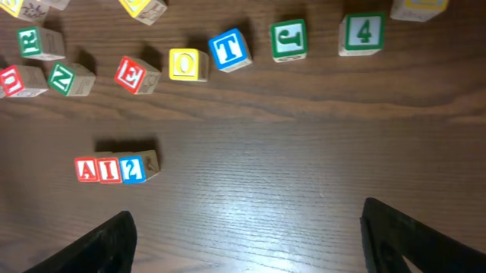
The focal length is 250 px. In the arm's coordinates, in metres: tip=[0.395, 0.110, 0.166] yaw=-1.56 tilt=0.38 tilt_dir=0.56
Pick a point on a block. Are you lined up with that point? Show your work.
Block: at (228, 46)
Where the gripper would land: (274, 151)
Gap right in the image ≈ -0.041 m
Gap up in the image ≈ 0.102 m
Image right, in the arm's axes = (cos(yaw), sin(yaw)) = (cos(-1.56), sin(-1.56)) = (0.011, -1.000)
Image up, in the arm's axes = (-sin(yaw), cos(yaw)) = (1.000, 0.011)
Move = gap right × image right + gap up × image up = -0.041 × (0.011, -1.000) + 0.102 × (1.000, 0.011) = (0.102, 0.042) m
New position = tip + move = (0.395, 0.110) + (0.102, 0.042) = (0.497, 0.152) m
Length of the move = √(0.102² + 0.042²) = 0.110 m
Lined up (within 0.02 m)? 0.110 ≥ 0.02, so no
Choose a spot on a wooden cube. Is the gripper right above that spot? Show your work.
Wooden cube: at (23, 80)
Where the gripper would land: (274, 151)
Gap right in the image ≈ -0.288 m
Gap up in the image ≈ 0.076 m
Image right, in the arm's axes = (cos(yaw), sin(yaw)) = (cos(-1.56), sin(-1.56)) = (0.011, -1.000)
Image up, in the arm's axes = (-sin(yaw), cos(yaw)) = (1.000, 0.011)
Move = gap right × image right + gap up × image up = -0.288 × (0.011, -1.000) + 0.076 × (1.000, 0.011) = (0.073, 0.289) m
New position = tip + move = (0.395, 0.110) + (0.073, 0.289) = (0.468, 0.399) m
Length of the move = √(0.073² + 0.289²) = 0.298 m
Lined up (within 0.02 m)? 0.298 ≥ 0.02, so no
